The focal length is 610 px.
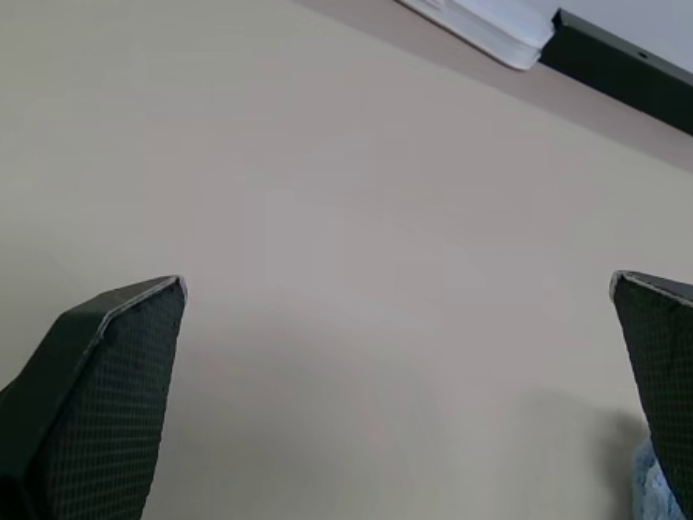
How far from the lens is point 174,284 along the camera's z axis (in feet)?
0.321

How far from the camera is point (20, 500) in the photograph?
0.056 meters

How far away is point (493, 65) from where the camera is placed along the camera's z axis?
517 mm

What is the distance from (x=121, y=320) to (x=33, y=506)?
2.4 cm

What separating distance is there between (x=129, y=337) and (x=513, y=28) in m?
0.515

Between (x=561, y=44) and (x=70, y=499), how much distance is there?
1.842ft

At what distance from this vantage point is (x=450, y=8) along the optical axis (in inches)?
19.91

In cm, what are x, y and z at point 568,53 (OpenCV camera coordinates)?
(19.4, -18.0, 53.9)

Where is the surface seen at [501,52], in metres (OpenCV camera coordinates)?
(0.127, -0.170, 0.507)

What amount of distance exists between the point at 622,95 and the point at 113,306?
22.52 inches

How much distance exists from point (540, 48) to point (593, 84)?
66mm

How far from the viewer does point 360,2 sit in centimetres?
50.5

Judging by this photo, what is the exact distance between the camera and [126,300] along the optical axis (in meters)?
0.081

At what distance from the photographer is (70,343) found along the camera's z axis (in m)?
0.069

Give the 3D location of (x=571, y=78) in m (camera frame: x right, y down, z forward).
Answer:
(0.201, -0.162, 0.553)

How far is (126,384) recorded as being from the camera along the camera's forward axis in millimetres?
75

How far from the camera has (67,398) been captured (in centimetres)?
6.2
